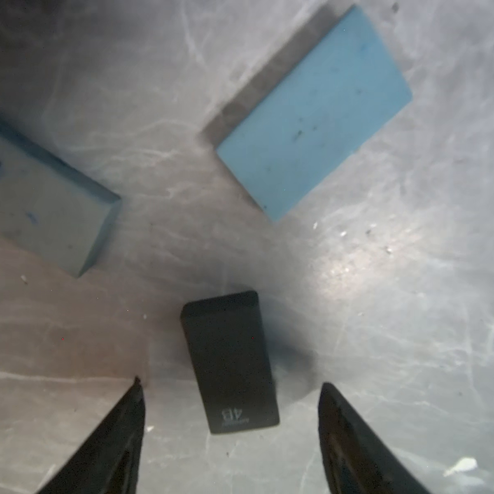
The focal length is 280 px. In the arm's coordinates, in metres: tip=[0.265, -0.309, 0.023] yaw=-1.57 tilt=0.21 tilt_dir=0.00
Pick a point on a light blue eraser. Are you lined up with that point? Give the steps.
Light blue eraser: pixel (313, 115)
Where the gripper would land: (234, 399)
Error right in the image ≈ 0.020 m
Error up in the image ≈ 0.084 m
Image right, in the arm's axes = (cos(yaw), sin(yaw)) = (cos(-1.57), sin(-1.57)) = (0.001, -1.000)
Image up, in the arm's axes = (-sin(yaw), cos(yaw)) = (1.000, 0.001)
Move = error right × image right + error up × image up = 0.020 × (0.001, -1.000) + 0.084 × (1.000, 0.001) = (0.084, -0.020) m
Goal = tip + move = (0.265, -0.309) + (0.084, -0.020) = (0.349, -0.329) m
Distance to move = √(0.084² + (-0.020)²) = 0.086 m
Lined up (within 0.02 m)? 0.086 ≥ 0.02, so no
